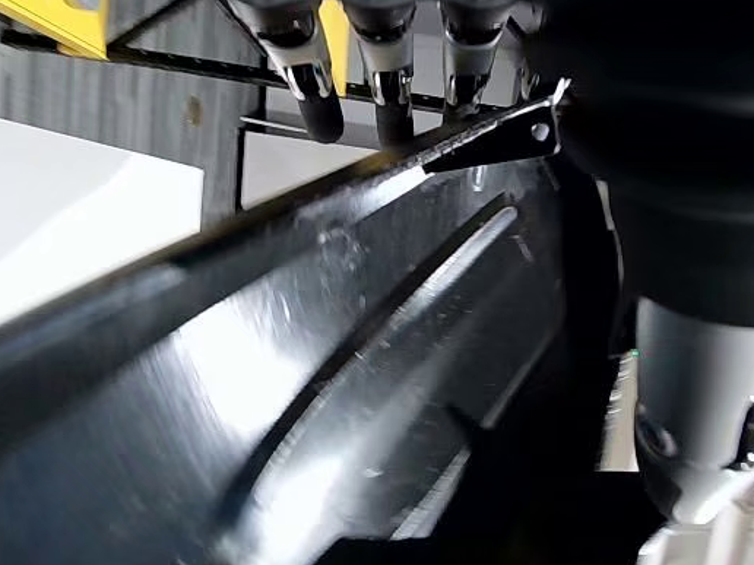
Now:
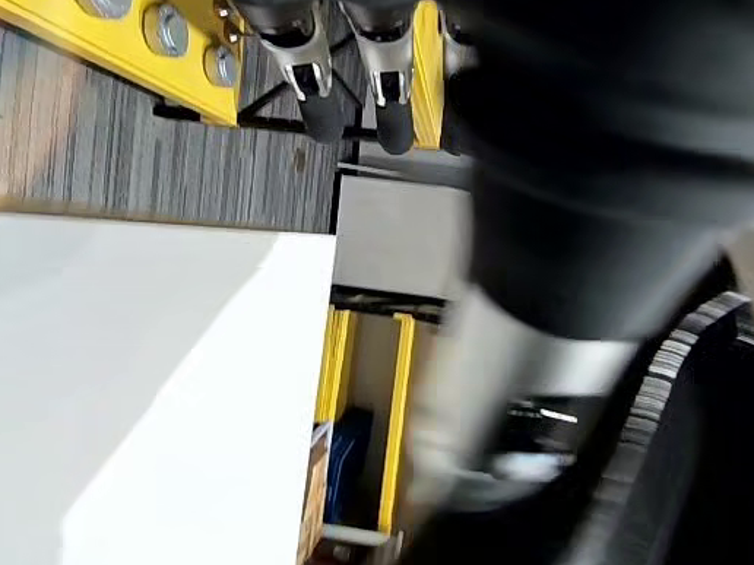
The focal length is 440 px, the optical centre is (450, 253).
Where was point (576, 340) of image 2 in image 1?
moved
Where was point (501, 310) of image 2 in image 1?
moved
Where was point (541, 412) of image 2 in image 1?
moved
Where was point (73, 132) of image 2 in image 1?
out of view
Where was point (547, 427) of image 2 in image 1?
moved
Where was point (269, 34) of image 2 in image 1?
on the gripper
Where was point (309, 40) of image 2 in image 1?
on the gripper
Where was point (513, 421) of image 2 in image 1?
moved
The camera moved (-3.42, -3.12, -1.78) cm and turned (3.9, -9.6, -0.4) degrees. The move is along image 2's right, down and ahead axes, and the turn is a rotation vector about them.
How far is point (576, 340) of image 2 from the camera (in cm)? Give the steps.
Match in image 1: it moved, so can't triangulate
Depth ~ 10.6 cm
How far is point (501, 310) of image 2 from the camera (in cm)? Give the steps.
Match in image 1: it moved, so can't triangulate
Depth ~ 10.8 cm
